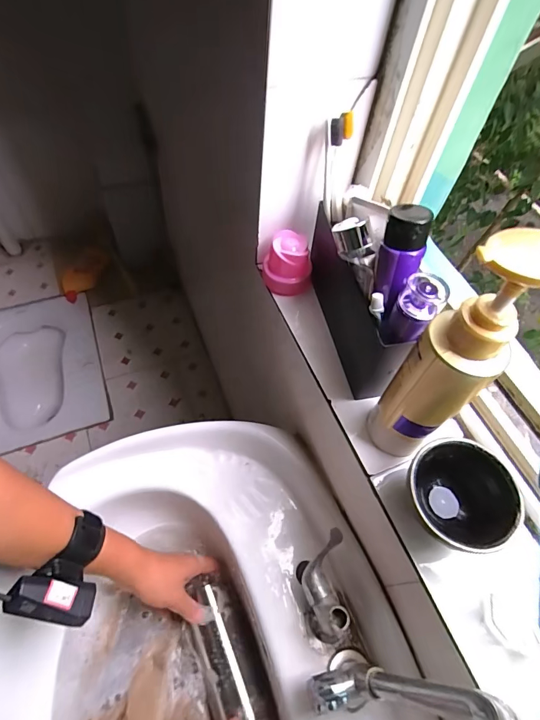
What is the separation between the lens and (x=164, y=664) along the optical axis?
0.45 metres

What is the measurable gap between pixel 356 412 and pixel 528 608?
20.1 centimetres

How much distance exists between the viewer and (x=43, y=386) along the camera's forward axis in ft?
4.25

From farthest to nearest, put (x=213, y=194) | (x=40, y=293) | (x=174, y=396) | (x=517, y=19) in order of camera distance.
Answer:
(x=40, y=293)
(x=174, y=396)
(x=213, y=194)
(x=517, y=19)

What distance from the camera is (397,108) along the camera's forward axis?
1.192 feet

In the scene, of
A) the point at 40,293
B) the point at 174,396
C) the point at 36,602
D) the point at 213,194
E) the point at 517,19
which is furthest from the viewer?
the point at 40,293

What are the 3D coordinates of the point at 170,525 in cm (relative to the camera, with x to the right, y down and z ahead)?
(-13.7, 22.6, 53.5)

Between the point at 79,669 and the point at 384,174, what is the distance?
651 mm

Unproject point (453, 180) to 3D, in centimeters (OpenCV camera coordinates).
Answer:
(24.6, -24.2, 52.6)

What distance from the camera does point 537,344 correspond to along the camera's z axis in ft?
6.33

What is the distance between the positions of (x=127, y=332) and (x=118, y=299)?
0.15 metres

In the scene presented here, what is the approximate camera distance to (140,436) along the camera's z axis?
0.50 metres

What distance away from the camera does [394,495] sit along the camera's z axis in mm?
351

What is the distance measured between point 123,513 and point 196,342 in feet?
2.73

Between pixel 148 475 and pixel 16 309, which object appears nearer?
pixel 148 475

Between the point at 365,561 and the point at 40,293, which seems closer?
the point at 365,561

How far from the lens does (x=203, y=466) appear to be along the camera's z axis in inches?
19.91

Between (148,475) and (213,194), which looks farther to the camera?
(213,194)

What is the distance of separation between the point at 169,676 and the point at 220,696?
0.06 meters

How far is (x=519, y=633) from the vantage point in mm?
297

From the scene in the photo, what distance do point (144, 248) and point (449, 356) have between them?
4.095ft

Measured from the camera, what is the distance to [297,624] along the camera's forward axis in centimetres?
41.9

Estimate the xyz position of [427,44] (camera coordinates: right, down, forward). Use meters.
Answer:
(0.131, -0.262, 0.325)
